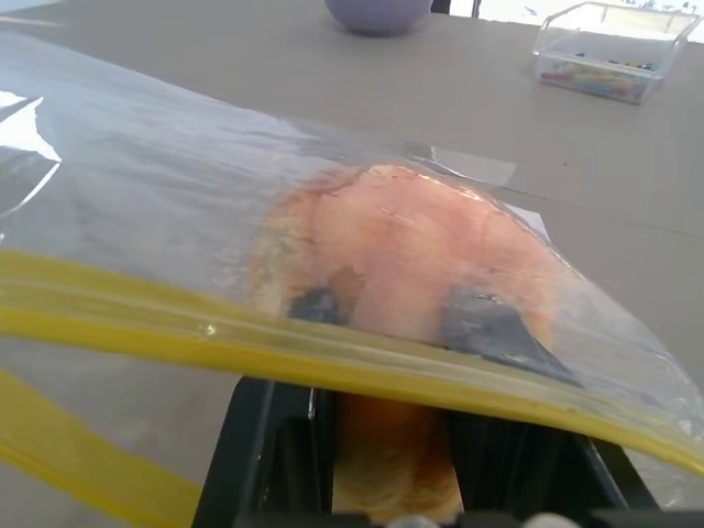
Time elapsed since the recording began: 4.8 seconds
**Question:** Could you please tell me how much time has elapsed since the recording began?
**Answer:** 4.8 seconds

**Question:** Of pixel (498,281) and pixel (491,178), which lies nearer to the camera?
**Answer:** Of pixel (498,281) and pixel (491,178), the shallower in depth is pixel (498,281).

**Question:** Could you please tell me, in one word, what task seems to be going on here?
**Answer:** Bagging

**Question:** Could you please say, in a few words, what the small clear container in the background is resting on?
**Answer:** On the grey tabletop

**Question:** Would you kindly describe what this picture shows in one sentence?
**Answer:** A black gripper is at a bread-like item seen with a clear plastic bag with a yellow strip, above a grey table with a purple object and a clear container in the background.

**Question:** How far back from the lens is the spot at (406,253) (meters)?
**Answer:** Along the camera's viewing axis, the spot at (406,253) is 0.079 m out.

